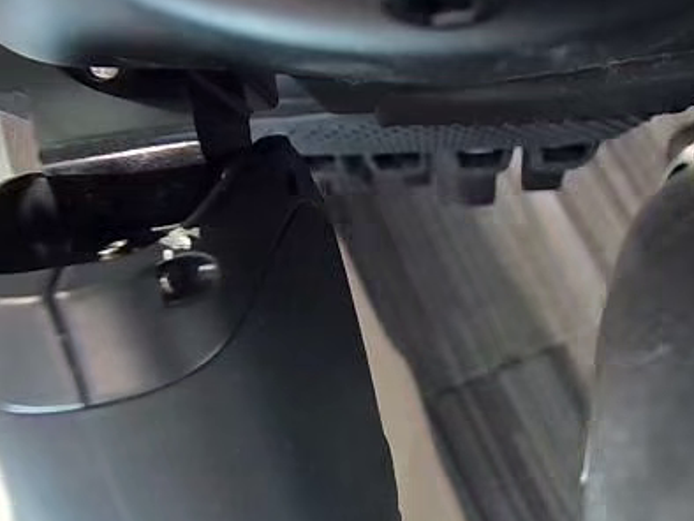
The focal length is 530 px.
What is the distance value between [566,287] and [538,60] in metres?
0.662

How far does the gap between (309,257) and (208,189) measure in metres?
0.016

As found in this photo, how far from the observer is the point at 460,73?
58 millimetres

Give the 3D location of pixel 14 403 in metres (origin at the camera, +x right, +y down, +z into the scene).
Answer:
(-0.036, 0.016, 0.063)

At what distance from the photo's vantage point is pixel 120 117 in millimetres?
65

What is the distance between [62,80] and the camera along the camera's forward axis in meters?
0.066

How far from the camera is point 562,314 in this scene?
2.178 ft

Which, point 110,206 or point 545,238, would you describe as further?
point 545,238

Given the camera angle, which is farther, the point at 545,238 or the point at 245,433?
the point at 545,238

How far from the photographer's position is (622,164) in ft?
1.973

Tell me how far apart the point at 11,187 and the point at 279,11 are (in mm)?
45

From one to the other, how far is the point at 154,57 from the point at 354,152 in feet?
0.154

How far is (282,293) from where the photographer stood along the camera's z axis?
0.221 feet

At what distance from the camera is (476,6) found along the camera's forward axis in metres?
0.048

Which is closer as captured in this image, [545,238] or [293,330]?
[293,330]

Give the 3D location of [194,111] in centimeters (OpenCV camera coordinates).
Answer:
(-1.8, -1.8, 6.5)

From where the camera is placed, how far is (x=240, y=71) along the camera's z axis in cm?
6.2

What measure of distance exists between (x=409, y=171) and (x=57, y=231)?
6.1 centimetres

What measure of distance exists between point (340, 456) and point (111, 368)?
0.110 ft

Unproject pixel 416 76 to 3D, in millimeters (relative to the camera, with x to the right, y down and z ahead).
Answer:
(8, -21, 59)

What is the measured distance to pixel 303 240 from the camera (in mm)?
73
